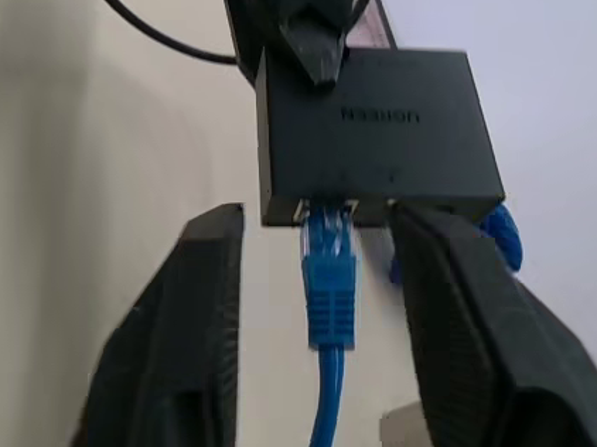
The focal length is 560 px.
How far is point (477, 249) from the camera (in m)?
0.075
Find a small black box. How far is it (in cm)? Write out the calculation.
Pixel: (399, 133)
Edges: (259, 141), (487, 133)
Apparent span = √((487 − 259)² + (141 − 133)²) = 228 px
Physical span ≈ 5.7 cm
Depth = focal length × physical span ÷ apparent span = 560 × 5.7 ÷ 228 = 14.0 cm
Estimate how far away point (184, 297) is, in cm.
6.9
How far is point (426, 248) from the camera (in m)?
0.078
